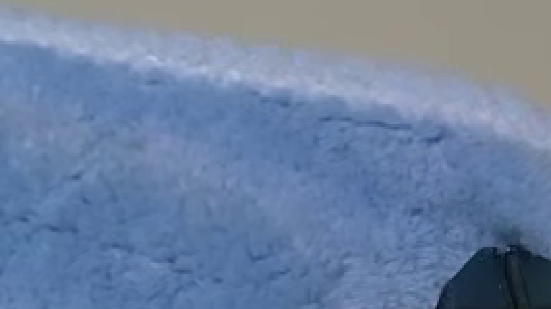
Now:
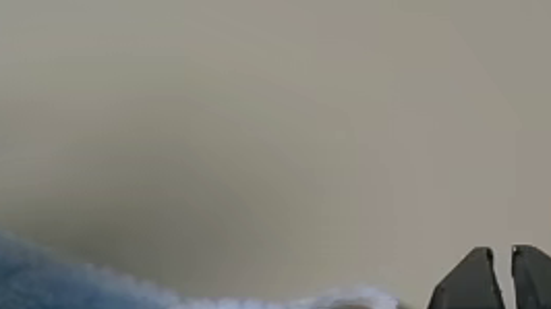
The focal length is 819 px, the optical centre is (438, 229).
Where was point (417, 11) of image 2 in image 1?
out of view
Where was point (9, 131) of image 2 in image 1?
out of view
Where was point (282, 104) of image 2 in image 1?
out of view
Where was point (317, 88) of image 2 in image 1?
out of view
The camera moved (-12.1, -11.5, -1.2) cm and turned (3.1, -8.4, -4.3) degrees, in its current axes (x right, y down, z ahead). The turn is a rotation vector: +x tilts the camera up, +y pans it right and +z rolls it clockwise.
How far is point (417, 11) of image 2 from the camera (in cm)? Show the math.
Match in image 1: out of view, so can't triangulate
Estimated depth: about 29.5 cm
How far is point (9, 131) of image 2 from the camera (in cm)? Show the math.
Match in image 1: out of view, so can't triangulate
Estimated depth: about 27.7 cm
